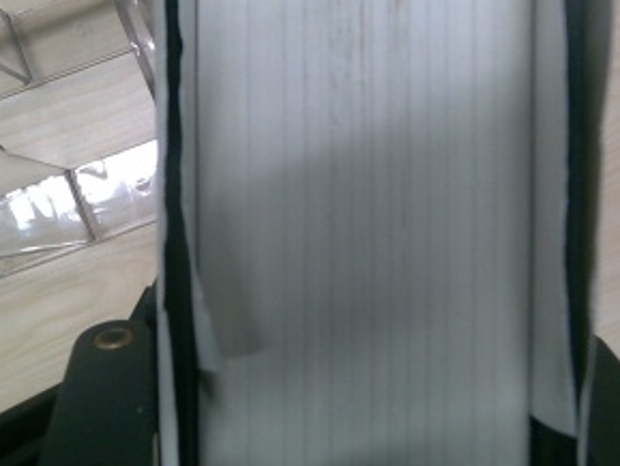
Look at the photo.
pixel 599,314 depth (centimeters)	32
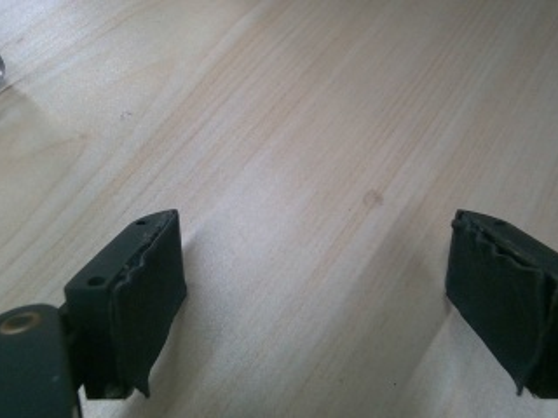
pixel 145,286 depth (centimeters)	7
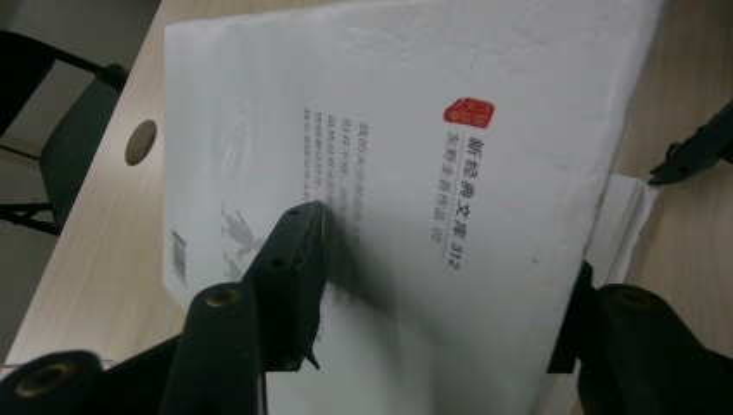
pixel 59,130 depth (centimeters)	113
